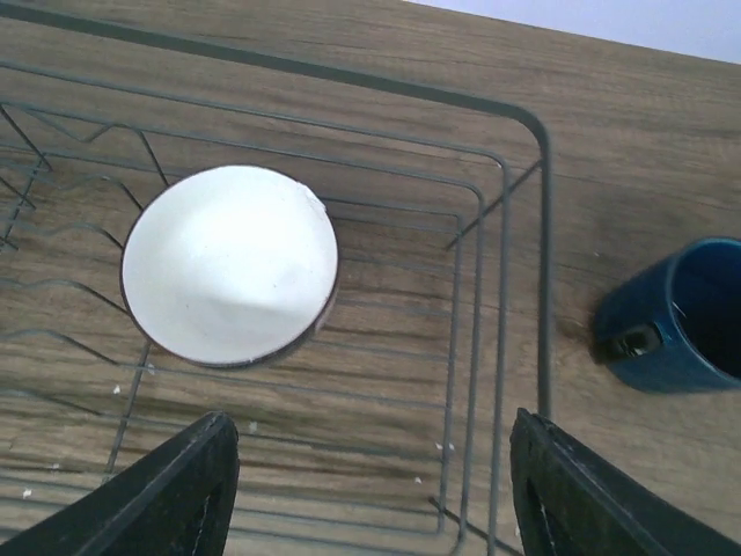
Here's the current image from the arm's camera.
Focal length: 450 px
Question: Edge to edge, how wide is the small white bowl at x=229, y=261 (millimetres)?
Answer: 110

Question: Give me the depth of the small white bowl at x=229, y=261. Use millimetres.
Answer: 265

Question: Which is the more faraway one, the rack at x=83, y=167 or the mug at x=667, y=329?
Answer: rack

